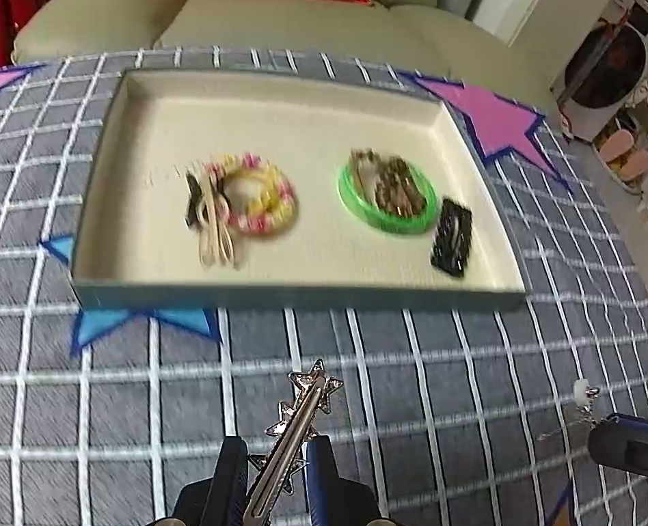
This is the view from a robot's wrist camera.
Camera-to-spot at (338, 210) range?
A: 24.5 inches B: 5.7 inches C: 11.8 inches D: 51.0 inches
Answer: C
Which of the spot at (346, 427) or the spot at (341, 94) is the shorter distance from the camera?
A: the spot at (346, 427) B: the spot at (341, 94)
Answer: A
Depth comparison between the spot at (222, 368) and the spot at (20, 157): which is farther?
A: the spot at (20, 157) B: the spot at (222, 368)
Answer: A
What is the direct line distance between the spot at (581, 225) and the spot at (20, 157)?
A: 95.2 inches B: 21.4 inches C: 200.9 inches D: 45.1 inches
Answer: B
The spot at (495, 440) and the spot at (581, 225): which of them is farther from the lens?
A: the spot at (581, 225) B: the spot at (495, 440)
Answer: A
